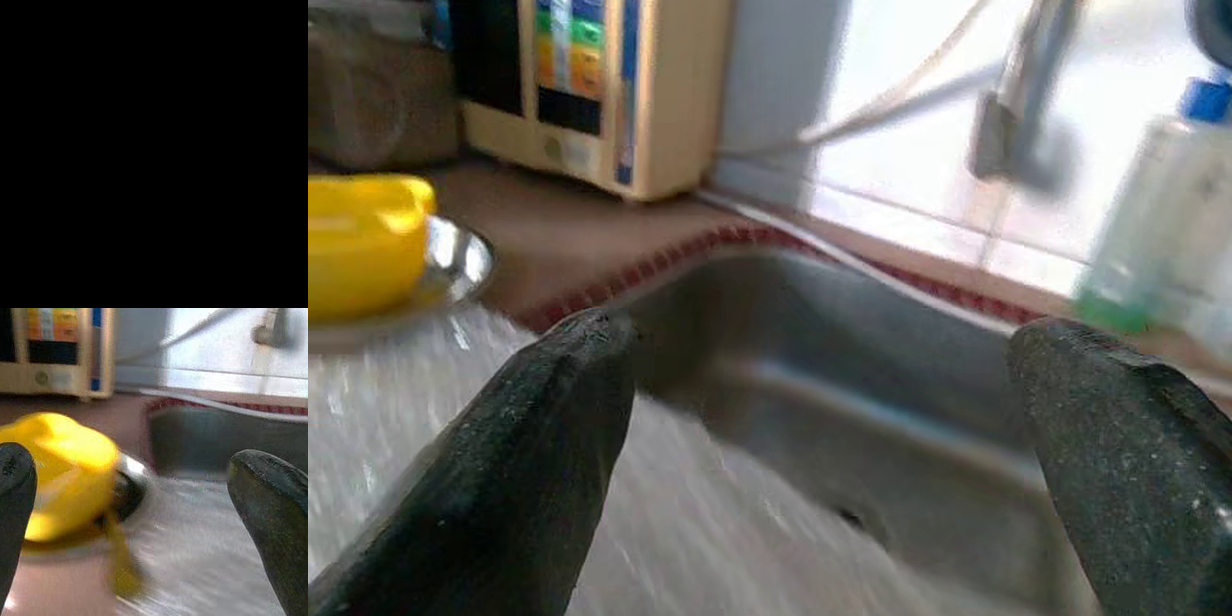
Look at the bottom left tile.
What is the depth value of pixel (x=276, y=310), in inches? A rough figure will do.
Roughly 21 in from the viewpoint.
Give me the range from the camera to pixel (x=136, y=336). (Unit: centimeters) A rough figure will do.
Approximately 57 cm.
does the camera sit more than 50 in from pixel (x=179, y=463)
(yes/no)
no
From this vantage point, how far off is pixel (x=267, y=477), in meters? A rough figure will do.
Close to 0.09 m.
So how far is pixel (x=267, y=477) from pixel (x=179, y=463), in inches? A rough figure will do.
It's about 19 in.
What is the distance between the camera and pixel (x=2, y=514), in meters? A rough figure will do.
It's roughly 0.07 m from the lens.
